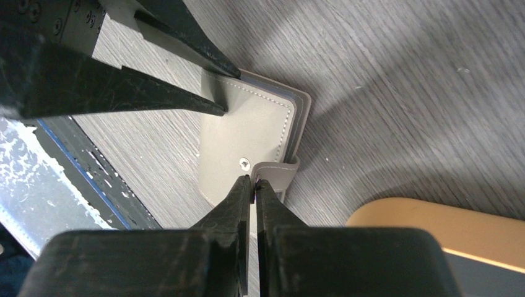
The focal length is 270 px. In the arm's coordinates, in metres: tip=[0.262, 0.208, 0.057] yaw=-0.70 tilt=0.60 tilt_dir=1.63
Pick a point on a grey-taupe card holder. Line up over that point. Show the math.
Grey-taupe card holder: pixel (250, 138)
Where the gripper would land: (272, 164)
Error right in the picture ≈ -0.018 m
Error up in the picture ≈ 0.012 m
Picture right, in the arm's axes = (cos(yaw), sin(yaw)) = (cos(-0.70), sin(-0.70)) = (0.765, -0.644)
Picture up, in the arm's axes = (-sin(yaw), cos(yaw)) = (0.644, 0.765)
Move = error right × picture right + error up × picture up = -0.018 × (0.765, -0.644) + 0.012 × (0.644, 0.765) = (-0.006, 0.021) m
Target = tip + move = (0.262, 0.208) + (-0.006, 0.021) = (0.256, 0.229) m
Length of the move = √((-0.006)² + 0.021²) = 0.022 m
Lined up before moving (within 0.02 m)? 0.022 ≥ 0.02, so no
